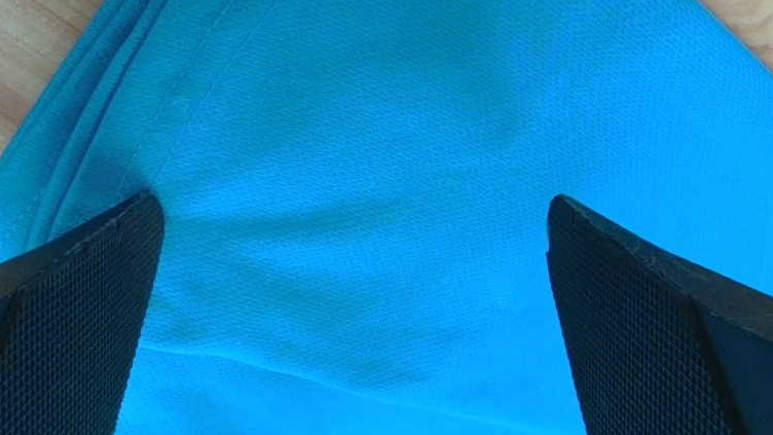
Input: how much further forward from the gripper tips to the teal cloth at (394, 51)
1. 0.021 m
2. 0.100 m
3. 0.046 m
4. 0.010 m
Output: 1.
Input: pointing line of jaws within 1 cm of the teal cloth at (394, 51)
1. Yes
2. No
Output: 2.
